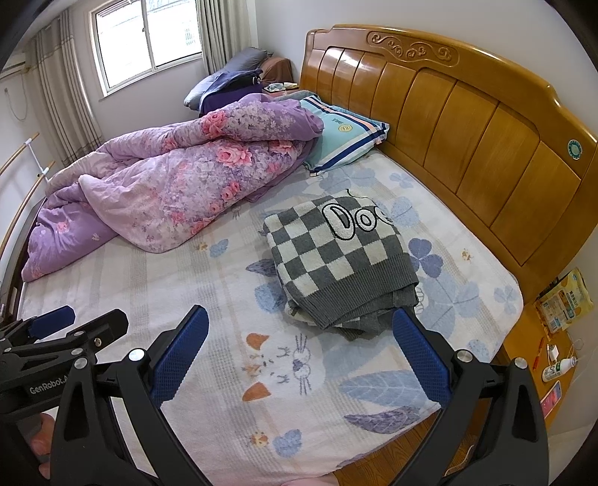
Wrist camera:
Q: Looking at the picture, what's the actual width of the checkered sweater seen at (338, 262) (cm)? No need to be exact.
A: roughly 29 centimetres
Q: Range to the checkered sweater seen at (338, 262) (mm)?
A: The depth is 504 millimetres.
